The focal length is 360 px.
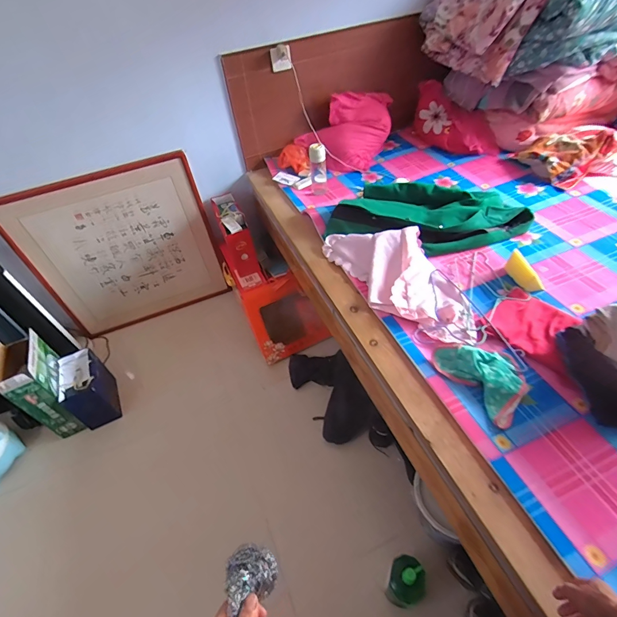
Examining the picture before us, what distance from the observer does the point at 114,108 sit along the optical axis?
2048 millimetres

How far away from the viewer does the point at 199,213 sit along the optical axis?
5.837 feet

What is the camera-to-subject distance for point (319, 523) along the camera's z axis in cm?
132.1

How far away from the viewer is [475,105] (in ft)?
5.775

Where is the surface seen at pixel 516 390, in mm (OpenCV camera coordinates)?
(514, 203, 895)

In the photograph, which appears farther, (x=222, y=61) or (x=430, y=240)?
(x=222, y=61)

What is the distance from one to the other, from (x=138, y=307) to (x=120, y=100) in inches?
45.92

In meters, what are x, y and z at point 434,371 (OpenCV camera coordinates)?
(0.330, 0.164, 0.949)

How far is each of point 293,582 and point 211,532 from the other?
1.463 feet

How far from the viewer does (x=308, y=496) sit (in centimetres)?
139.2

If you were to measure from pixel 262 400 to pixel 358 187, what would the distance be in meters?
1.071

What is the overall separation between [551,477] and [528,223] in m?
0.913

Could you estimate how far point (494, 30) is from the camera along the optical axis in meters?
1.580

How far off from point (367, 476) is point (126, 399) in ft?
4.085

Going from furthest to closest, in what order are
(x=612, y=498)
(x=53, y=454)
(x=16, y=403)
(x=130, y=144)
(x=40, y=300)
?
(x=130, y=144), (x=40, y=300), (x=53, y=454), (x=16, y=403), (x=612, y=498)

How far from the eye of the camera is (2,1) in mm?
1753

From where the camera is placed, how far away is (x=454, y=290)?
114.4 cm

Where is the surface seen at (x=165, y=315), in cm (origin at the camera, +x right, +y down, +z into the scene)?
(-80.7, 4.0, 204.4)

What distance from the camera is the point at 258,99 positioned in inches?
64.98

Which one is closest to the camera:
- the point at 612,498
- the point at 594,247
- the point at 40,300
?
the point at 612,498

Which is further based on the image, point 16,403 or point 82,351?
point 82,351

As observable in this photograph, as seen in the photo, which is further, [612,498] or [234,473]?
[234,473]

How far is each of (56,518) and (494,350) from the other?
1.671 metres
